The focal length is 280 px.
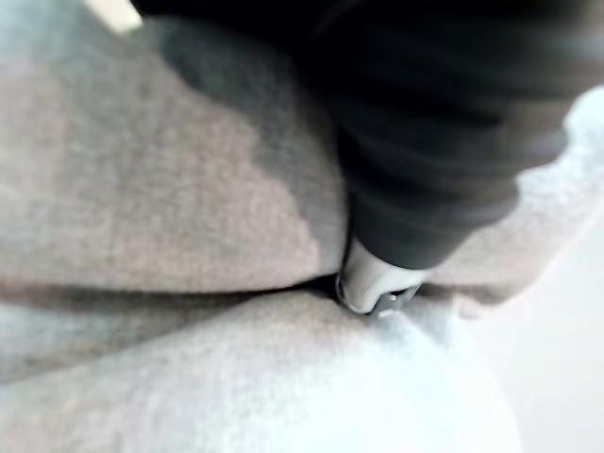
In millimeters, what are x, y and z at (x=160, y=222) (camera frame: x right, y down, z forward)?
(-37, -3, 70)

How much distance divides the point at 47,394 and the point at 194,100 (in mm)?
81

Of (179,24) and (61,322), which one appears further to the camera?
(61,322)

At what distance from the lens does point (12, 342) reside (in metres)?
0.074

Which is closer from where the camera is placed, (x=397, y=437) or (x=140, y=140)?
(x=140, y=140)

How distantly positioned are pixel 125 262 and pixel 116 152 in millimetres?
27

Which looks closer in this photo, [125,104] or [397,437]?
[125,104]

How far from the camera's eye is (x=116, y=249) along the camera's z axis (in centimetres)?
7.1

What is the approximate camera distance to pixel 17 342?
7.5cm

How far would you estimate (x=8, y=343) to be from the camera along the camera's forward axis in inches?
2.90

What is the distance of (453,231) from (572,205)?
1.31 inches

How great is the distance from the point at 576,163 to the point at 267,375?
0.098m

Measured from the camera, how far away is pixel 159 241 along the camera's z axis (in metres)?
0.072

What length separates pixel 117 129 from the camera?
6.4 cm

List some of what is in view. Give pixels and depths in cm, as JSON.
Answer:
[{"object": "grey cloth", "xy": [170, 190], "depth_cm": 6.8}]

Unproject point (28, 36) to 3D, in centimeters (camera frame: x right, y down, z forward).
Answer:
(-5.6, -3.9, 5.6)

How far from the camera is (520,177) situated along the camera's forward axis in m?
0.073

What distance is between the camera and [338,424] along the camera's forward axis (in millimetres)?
82
